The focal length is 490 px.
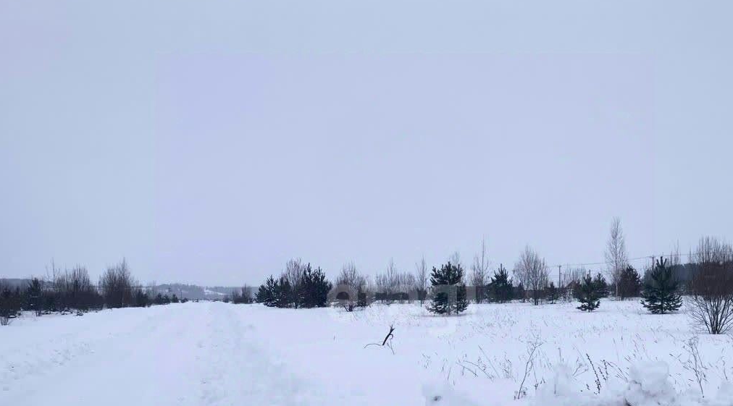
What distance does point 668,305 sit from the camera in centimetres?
2412

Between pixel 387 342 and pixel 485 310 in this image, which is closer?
pixel 387 342

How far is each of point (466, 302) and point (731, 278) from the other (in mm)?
12836

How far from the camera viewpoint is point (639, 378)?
4.31 m

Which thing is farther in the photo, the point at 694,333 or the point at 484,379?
the point at 694,333

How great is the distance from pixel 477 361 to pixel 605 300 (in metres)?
33.3

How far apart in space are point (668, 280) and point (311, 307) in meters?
24.5

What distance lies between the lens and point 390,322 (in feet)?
68.2

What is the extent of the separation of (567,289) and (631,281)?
6338 mm

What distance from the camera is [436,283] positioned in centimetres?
2706

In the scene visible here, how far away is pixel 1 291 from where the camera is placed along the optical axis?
47038 mm

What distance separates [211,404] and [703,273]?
1795 cm

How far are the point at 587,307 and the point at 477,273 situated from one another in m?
21.8

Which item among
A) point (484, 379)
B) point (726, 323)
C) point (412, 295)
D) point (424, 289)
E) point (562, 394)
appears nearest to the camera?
point (562, 394)

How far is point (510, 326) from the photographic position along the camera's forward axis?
17747 mm

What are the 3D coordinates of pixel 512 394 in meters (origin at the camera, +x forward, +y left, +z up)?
(6.47, -2.00, -2.62)

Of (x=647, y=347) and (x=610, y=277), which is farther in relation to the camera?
(x=610, y=277)

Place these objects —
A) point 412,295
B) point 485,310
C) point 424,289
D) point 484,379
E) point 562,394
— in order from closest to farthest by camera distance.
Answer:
point 562,394 < point 484,379 < point 485,310 < point 424,289 < point 412,295

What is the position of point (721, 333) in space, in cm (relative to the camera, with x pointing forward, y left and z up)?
(1500, -1159, -428)

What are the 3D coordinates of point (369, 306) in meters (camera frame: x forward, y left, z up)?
(37.52, -0.27, -8.05)

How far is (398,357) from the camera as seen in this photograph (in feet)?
32.9

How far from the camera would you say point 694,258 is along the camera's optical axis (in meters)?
38.1

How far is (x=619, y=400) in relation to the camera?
14.3 ft
